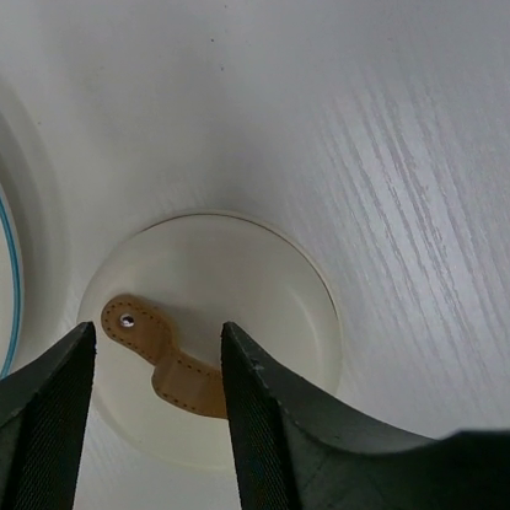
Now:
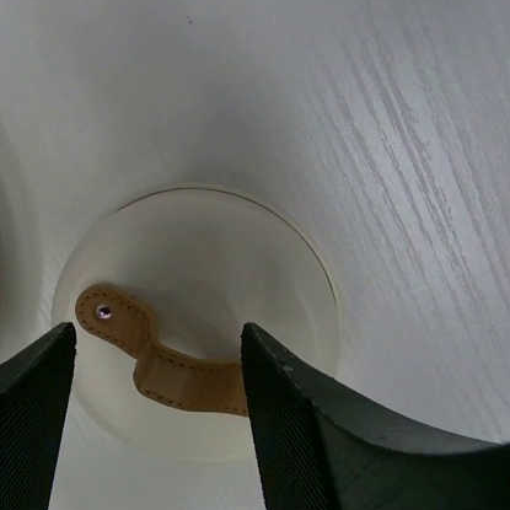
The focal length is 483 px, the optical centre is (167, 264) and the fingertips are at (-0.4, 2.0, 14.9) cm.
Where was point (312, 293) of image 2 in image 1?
[318, 315]
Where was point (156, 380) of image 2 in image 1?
[173, 384]
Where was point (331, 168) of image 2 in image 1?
[339, 204]
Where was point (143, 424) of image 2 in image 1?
[156, 428]
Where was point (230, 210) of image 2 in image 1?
[247, 236]
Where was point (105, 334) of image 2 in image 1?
[127, 342]
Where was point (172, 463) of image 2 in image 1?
[179, 471]
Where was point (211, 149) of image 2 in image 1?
[232, 180]
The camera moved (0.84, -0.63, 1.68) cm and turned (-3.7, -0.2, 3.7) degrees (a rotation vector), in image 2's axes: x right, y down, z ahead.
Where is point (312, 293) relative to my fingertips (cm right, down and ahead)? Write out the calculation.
Same point in image 1: (318, 315)
Lens distortion: small
With the camera's turn undone = (318, 315) rotated by (3.7, 0.2, -3.7) degrees = (321, 274)
Parallax in y = 274 − 293 = -19 px
Pixels from centre = 274 − 264 = 10 px
Depth = (focal length × move down − pixels from centre × move ahead) ÷ parallax = (483 × (-0.63) − 10 × 1.68) ÷ (-19) = (-304.29 − 16.8) ÷ (-19) = -321.09 ÷ (-19) = 16.9 cm
Right of the camera = (x − centre x) × depth ÷ focal length = (312 − 167) × 16.9 ÷ 483 = 5.1 cm
Down from the camera = (y − centre y) × depth ÷ focal length = (293 − 264) × 16.9 ÷ 483 = 1.0 cm
From the fingertips = (right, down, depth) − fingertips = (5.1, 1.0, 16.9) − (-0.4, 2.0, 14.9) = (5.5, -1.0, 2.0) cm
Would the fingertips close on that exact spot? no
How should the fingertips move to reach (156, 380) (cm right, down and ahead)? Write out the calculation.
Same point in image 1: (173, 384)
Lens distortion: small
With the camera's turn undone = (173, 384) rotated by (3.7, 0.2, -3.7) degrees = (181, 351)
Parallax in y = 351 − 380 = -29 px
Pixels from centre = 351 − 264 = 87 px
Depth = (focal length × move down − pixels from centre × move ahead) ÷ parallax = (483 × (-0.63) − 87 × 1.68) ÷ (-29) = (-304.29 − 146.16) ÷ (-29) = -450.45 ÷ (-29) = 15.5 cm
Right of the camera = (x − centre x) × depth ÷ focal length = (156 − 167) × 15.5 ÷ 483 = -0.4 cm
Down from the camera = (y − centre y) × depth ÷ focal length = (380 − 264) × 15.5 ÷ 483 = 3.7 cm
From the fingertips = (right, down, depth) − fingertips = (-0.4, 3.7, 15.5) − (-0.4, 2.0, 14.9) = (0.0, 1.7, 0.6) cm
Would the fingertips close on that exact spot? maybe
